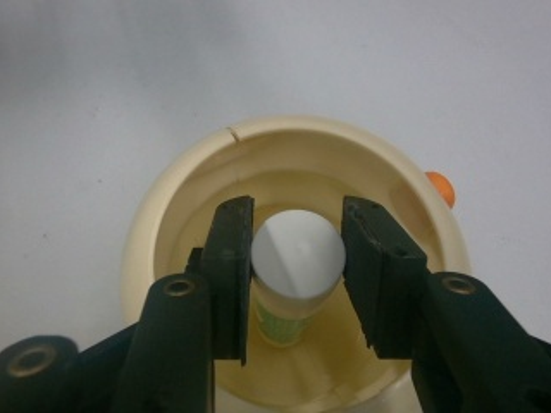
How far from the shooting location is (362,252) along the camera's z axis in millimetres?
86

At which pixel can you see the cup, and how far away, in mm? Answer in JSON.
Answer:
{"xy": [305, 140], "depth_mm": 124}

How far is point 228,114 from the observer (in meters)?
0.24

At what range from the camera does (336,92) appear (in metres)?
0.25

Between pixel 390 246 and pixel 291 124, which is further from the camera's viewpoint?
pixel 291 124

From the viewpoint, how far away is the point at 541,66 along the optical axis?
0.26 m

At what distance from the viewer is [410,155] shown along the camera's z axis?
22.9cm

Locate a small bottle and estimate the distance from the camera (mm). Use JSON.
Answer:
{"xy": [297, 253], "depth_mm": 95}

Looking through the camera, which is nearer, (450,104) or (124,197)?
(124,197)

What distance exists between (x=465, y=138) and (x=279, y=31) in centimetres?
14.5

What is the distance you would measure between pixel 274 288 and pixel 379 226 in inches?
1.13

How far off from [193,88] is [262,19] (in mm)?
78

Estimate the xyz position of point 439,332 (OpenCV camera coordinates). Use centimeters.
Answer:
(2.7, 2.1, 6.3)

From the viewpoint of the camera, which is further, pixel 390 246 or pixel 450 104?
pixel 450 104

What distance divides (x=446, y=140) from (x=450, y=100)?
3.2 cm

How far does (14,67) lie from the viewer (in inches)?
9.67

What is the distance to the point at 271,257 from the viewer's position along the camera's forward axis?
94 mm

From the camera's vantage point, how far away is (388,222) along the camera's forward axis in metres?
0.09

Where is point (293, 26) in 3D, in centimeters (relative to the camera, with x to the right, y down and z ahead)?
(1.3, -13.0, 26.9)
